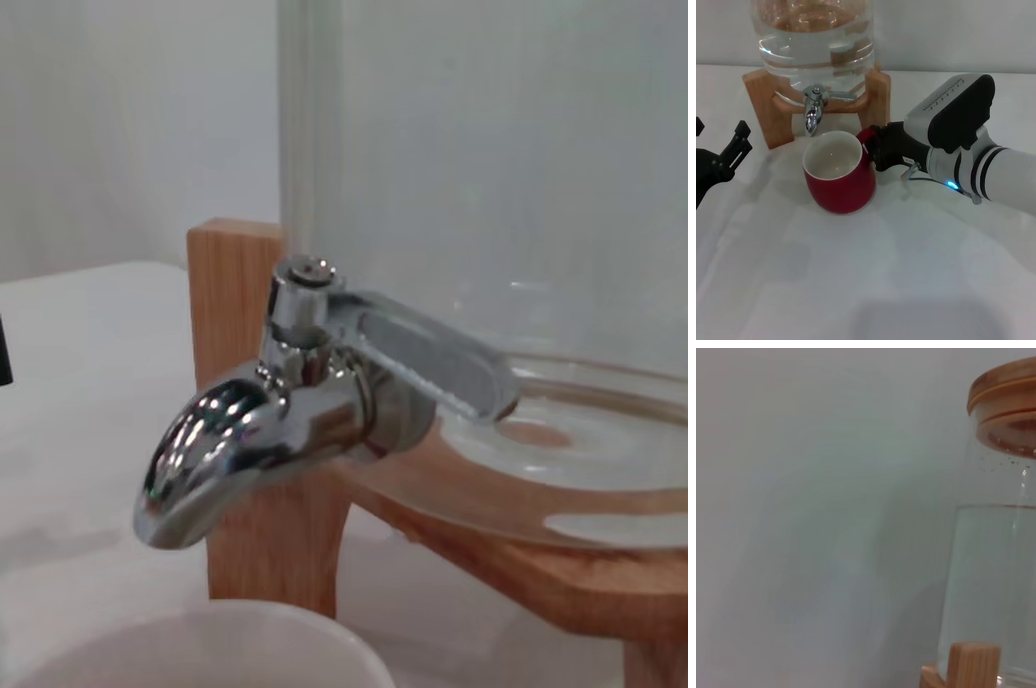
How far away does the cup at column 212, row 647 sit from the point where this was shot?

18.9 centimetres

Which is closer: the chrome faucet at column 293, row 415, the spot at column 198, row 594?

the chrome faucet at column 293, row 415

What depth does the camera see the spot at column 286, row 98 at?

20.6 centimetres

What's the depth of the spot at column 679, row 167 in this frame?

22.7 centimetres

